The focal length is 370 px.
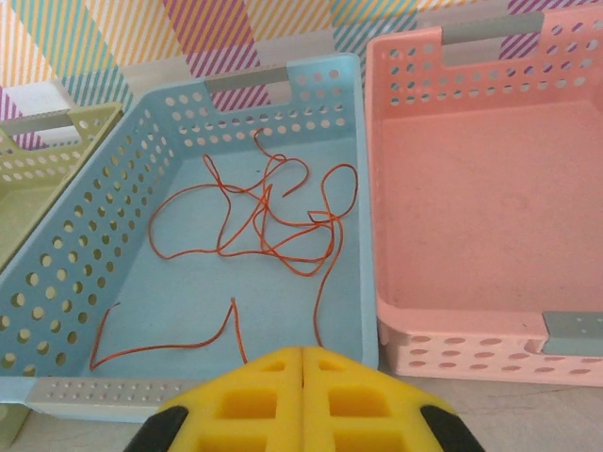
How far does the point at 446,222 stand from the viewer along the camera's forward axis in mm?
277

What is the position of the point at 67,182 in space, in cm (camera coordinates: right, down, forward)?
(-16.9, -3.3, 27.0)

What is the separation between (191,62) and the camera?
43.7cm

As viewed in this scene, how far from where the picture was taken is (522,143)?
319mm

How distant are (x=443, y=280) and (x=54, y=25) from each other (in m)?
0.492

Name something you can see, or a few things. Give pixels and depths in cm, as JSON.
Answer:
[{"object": "blue basket", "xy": [244, 77], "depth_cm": 33.6}, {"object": "pink basket", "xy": [452, 75], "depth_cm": 34.3}]

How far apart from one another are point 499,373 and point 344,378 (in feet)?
0.498

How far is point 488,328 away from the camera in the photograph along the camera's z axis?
0.447ft

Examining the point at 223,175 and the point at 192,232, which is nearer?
the point at 192,232

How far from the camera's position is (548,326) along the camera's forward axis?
132mm

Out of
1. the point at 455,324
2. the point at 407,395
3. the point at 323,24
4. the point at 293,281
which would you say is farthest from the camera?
the point at 323,24

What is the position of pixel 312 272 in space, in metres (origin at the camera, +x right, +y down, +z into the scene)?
(0.011, 0.032, 0.265)

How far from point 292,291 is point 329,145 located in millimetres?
170

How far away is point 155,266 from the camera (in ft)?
0.997

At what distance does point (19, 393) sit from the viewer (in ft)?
0.510

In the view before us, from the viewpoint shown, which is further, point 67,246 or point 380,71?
point 380,71

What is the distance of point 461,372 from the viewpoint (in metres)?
0.191

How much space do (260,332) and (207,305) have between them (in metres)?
0.048
